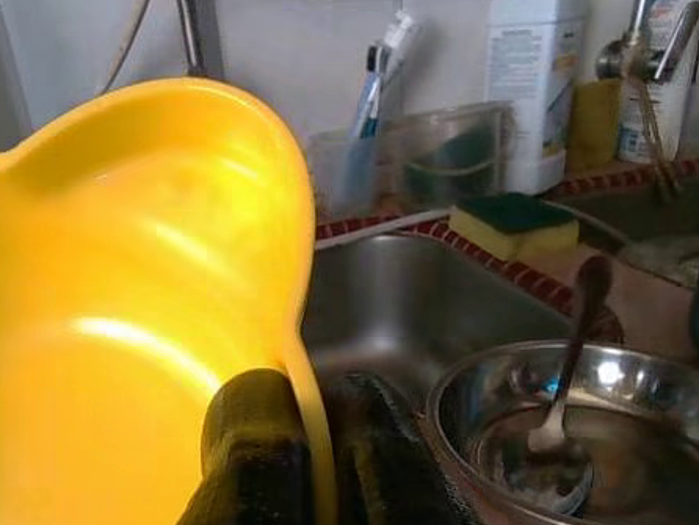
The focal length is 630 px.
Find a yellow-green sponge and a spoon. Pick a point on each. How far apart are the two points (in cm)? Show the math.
Yellow-green sponge: at (513, 224), depth ≈ 52.4 cm
Spoon: at (547, 464), depth ≈ 30.5 cm
Offset in the image plane ≈ 17.7 cm
Depth offset = 52.4 - 30.5 = 21.9 cm
Distance = √(offset in the image plane² + depth offset²) = √(17.7² + 21.9²) = 28.2 cm
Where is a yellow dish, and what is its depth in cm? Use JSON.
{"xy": [0, 337], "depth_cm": 13.6}
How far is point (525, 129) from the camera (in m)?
0.628
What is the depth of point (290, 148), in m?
0.105
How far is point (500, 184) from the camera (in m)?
0.660
